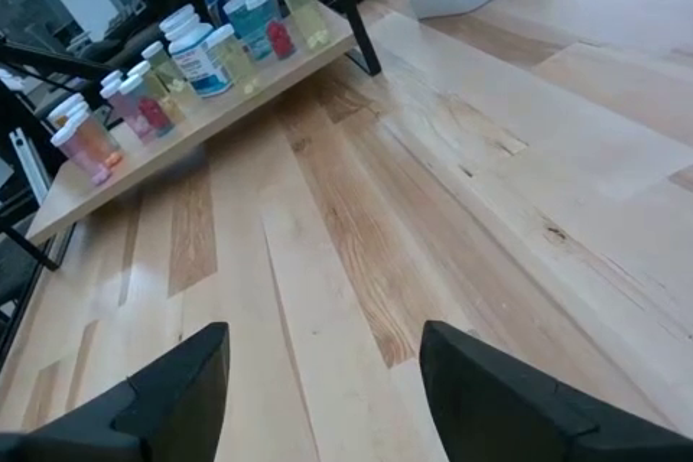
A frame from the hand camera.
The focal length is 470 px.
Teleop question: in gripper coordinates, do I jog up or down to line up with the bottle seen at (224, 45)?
Up.

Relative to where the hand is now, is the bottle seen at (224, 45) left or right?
Left.

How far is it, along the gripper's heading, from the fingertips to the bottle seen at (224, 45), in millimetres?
417 millimetres.

